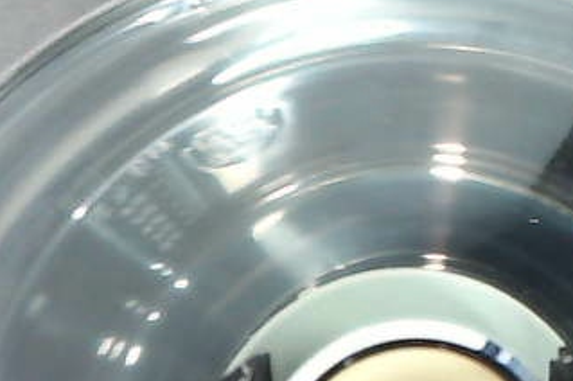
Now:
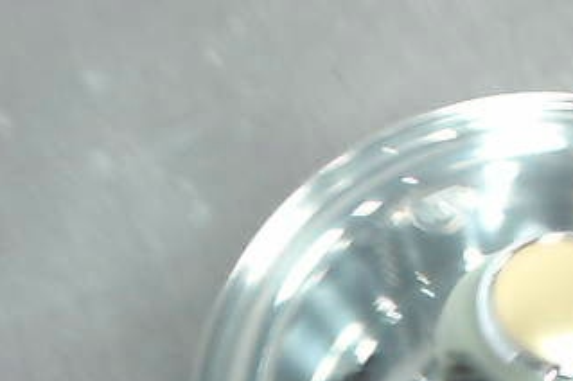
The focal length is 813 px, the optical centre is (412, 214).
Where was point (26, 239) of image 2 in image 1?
out of view
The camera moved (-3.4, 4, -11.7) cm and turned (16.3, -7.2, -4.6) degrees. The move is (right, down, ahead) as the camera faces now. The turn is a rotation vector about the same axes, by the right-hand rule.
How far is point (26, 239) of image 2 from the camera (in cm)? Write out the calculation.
In image 1: out of view, so can't triangulate
Estimated depth ≈ 49.1 cm
